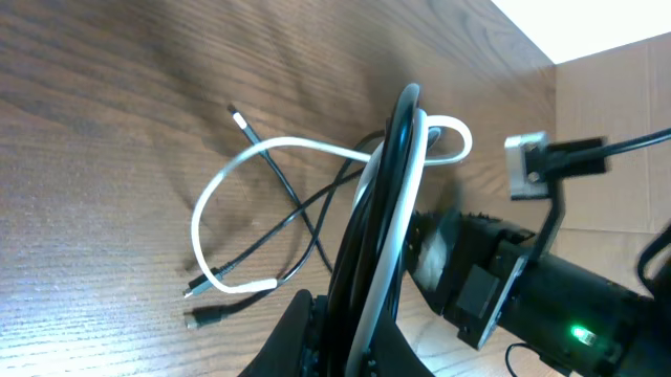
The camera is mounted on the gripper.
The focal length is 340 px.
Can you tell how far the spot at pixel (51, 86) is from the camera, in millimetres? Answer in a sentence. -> The spot at pixel (51, 86) is at a depth of 199 millimetres.
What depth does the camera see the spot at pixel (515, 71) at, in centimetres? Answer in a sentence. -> The camera is separated from the spot at pixel (515, 71) by 67.6 centimetres.
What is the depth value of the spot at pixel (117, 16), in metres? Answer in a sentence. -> The camera sees the spot at pixel (117, 16) at a depth of 0.222 metres.
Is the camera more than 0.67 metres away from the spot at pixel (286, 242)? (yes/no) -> no
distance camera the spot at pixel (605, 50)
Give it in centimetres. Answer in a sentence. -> In camera coordinates, the spot at pixel (605, 50) has a depth of 77.0 centimetres.
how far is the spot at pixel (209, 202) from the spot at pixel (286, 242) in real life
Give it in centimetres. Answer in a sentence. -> Measured in 3D, the distance from the spot at pixel (286, 242) to the spot at pixel (209, 202) is 8.0 centimetres.
